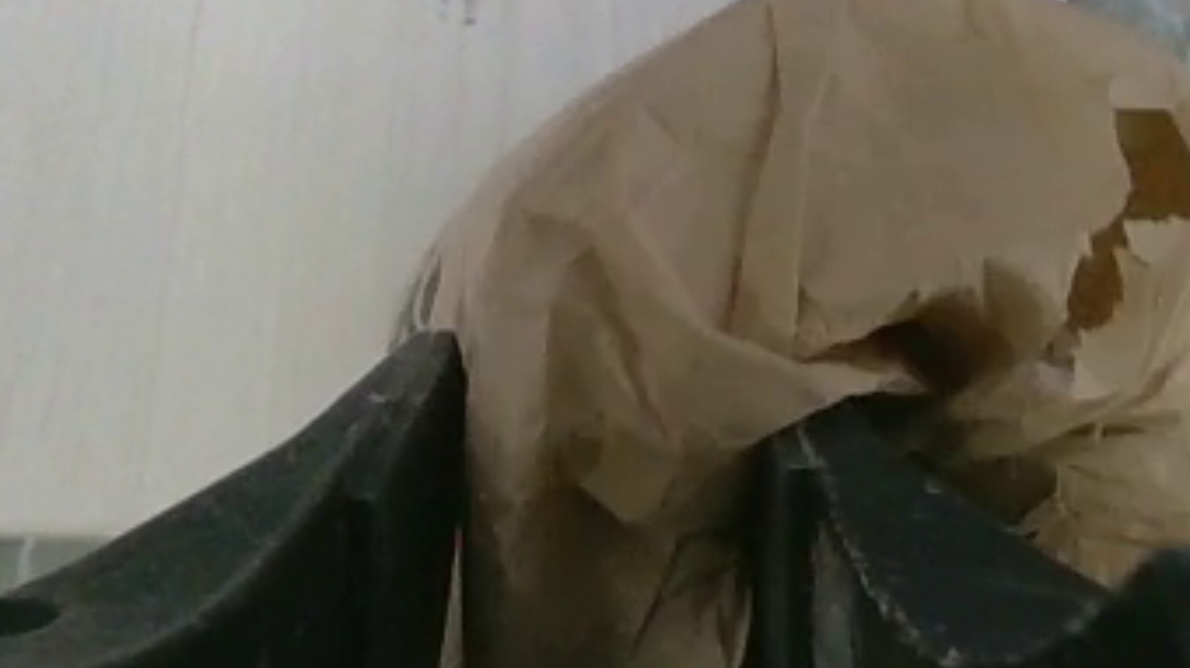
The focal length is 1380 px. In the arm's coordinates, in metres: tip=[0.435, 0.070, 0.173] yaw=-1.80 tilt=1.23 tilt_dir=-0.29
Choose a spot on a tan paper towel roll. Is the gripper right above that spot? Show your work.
Tan paper towel roll: pixel (915, 285)
Spot straight below the gripper: (631, 358)
Offset right in the image: about 0.018 m
Offset up in the image: about -0.002 m
Image right, in the arm's axes = (cos(yaw), sin(yaw)) = (cos(-1.80), sin(-1.80)) = (-0.227, -0.974)
Image up, in the arm's axes = (-sin(yaw), cos(yaw)) = (0.974, -0.227)
Move = offset right * image right + offset up * image up = 0.018 * (-0.227, -0.974) + (-0.002) * (0.974, -0.227) = (-0.006, -0.017) m
Target = tip + move = (0.435, 0.070) + (-0.006, -0.017) = (0.429, 0.053) m
Distance to move = sqrt((-0.006)^2 + (-0.017)^2) = 0.018 m
Lined up (within 0.02 m)? 0.018 < 0.02, so yes
